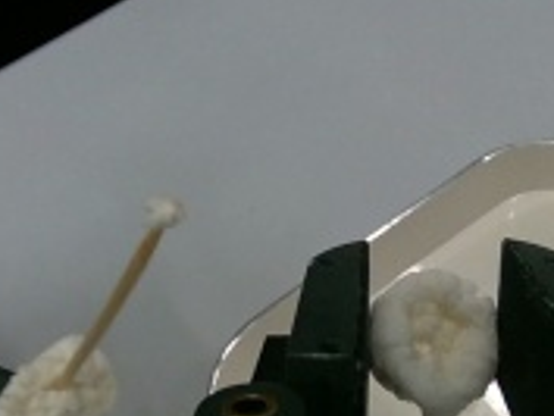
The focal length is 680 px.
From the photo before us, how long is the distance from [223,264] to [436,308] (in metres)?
0.195

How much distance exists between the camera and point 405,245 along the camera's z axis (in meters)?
0.230

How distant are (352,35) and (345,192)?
0.113 metres

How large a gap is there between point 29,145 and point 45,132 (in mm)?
11

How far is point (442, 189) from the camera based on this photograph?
228 millimetres

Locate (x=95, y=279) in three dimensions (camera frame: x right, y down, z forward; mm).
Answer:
(-75, 31, 301)

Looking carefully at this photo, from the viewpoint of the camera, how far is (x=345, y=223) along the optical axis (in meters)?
0.264

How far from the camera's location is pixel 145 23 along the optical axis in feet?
1.499

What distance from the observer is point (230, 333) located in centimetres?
25.0

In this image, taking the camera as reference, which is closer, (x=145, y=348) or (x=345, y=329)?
(x=345, y=329)

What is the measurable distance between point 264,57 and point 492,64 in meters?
0.128

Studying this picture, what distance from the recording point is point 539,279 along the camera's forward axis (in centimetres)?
8.3

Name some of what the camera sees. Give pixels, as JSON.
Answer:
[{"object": "skewer", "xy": [120, 292]}]

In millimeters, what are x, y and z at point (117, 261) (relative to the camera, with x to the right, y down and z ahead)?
(-67, 23, 304)

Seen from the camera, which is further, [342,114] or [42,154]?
[42,154]

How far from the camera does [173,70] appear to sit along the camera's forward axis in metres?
0.400

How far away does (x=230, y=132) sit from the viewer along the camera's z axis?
0.336 meters

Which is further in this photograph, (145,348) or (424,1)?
(424,1)
